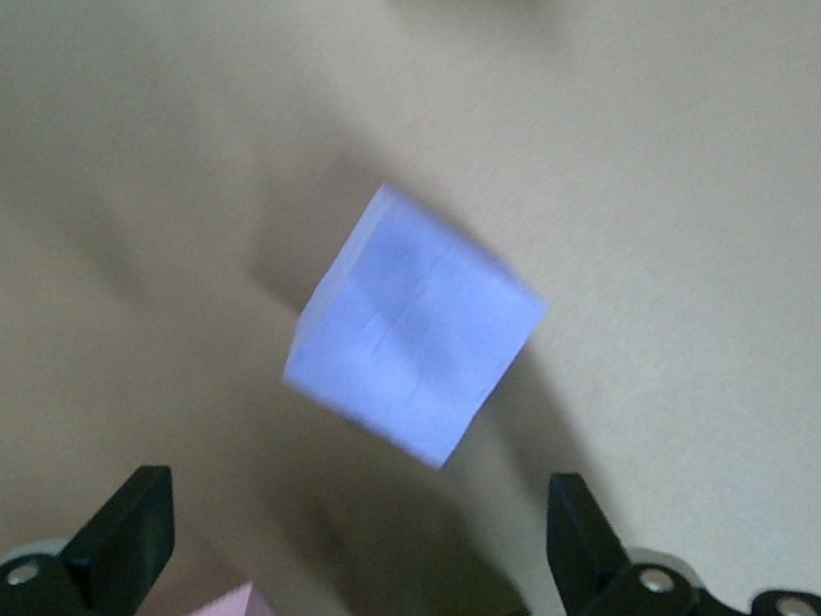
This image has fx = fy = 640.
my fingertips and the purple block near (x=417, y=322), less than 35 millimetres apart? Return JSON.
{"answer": false}
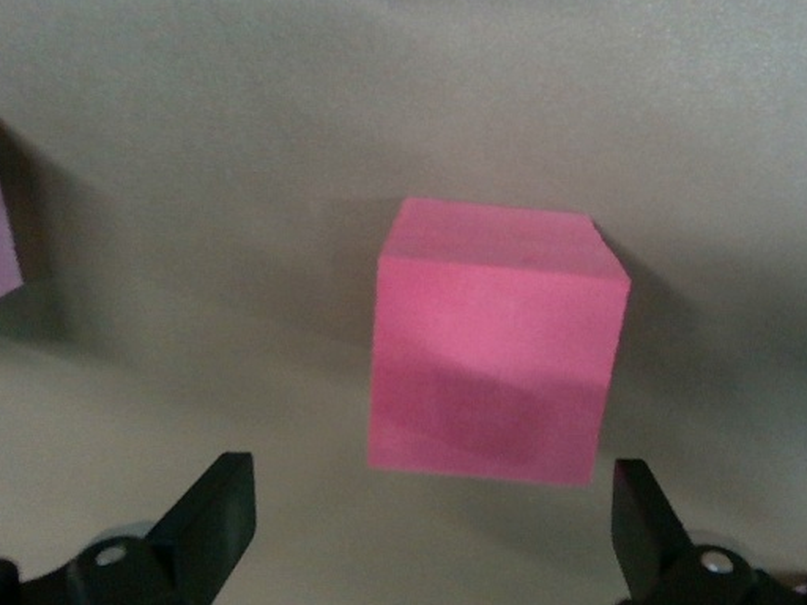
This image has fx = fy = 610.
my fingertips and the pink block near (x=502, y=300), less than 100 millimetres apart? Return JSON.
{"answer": true}
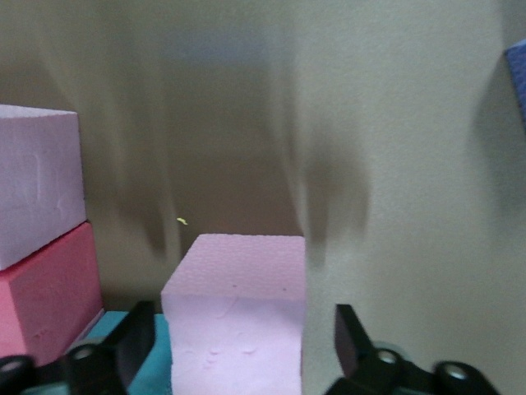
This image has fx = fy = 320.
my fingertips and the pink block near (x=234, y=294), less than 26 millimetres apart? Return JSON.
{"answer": false}
